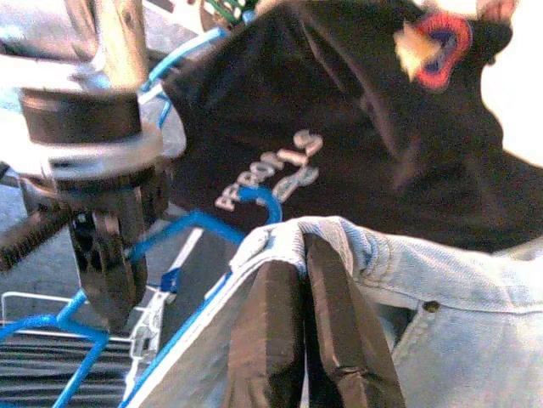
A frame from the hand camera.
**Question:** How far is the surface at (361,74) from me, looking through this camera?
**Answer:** 32.5 centimeters or so.

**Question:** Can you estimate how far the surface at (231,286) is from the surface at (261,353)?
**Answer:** ~3.3 centimeters

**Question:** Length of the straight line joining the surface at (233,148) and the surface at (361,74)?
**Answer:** It's about 18.5 centimeters.

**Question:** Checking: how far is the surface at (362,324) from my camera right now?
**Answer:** It's 6.7 centimeters away.

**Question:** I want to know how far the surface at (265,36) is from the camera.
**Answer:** 31.0 centimeters from the camera.

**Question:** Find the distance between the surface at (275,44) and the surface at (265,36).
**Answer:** Roughly 1.2 centimeters in a straight line.

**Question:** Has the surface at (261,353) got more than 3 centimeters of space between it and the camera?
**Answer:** yes

